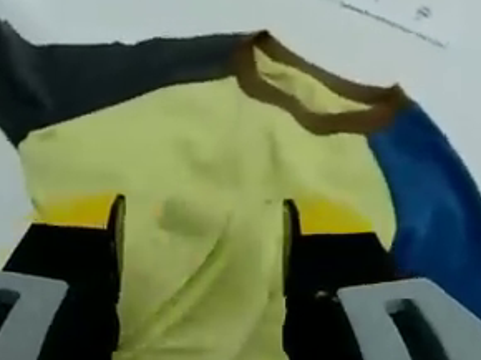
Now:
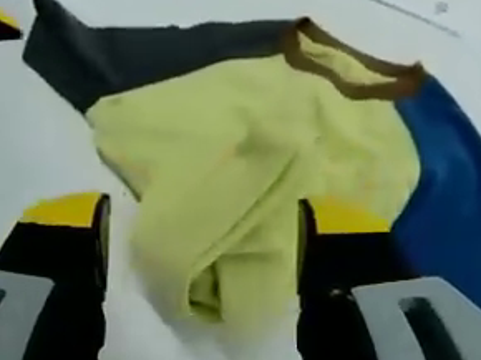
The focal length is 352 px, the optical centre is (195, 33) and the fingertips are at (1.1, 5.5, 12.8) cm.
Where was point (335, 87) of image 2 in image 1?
[295, 118]
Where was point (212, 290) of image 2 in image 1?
out of view
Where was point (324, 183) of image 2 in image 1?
[273, 248]
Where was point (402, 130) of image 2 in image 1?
[375, 172]
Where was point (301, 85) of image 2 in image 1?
[254, 116]
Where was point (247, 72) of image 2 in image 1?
[195, 99]
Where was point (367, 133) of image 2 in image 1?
[332, 177]
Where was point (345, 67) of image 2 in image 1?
[309, 92]
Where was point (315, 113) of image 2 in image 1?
[270, 153]
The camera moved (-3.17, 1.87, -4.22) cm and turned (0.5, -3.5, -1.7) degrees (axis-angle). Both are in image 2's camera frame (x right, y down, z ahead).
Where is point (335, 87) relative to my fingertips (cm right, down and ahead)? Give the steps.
In image 1: (295, 118)
Lens distortion: large, but it has little effect on this depth
With the camera's turn undone = (295, 118) rotated by (-0.5, 3.5, 1.7) degrees = (316, 126)
Disparity in y = 126 - 87 = 39 px
Pixels from centre = 126 - 33 = 93 px
Depth = (focal length × move down - pixels from centre × move ahead) / disparity = (352 × 1.87 - 93 × (-4.22)) / 39 = (658.24 - (-392.46)) / 39 = 1050.7 / 39 = 26.9 cm
Right of the camera ≈ 11.5 cm
Down from the camera ≈ 4.4 cm
From the fingertips = (right, down, depth) - fingertips = (11.5, 4.4, 26.9) - (1.1, 5.5, 12.8) = (10.4, -1.1, 14.1) cm
Would the fingertips close on that exact spot? no
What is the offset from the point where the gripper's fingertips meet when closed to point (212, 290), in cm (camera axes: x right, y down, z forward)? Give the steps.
In image 1: out of view, so can't triangulate
Depth by eye ≈ 13.7 cm
Right of the camera ≈ 0.8 cm
Down from the camera ≈ 12.5 cm
From the fingertips = (right, down, depth) - fingertips = (0.8, 12.5, 13.7) - (1.1, 5.5, 12.8) = (-0.3, 7.0, 0.9) cm
Would the fingertips close on that exact spot? no
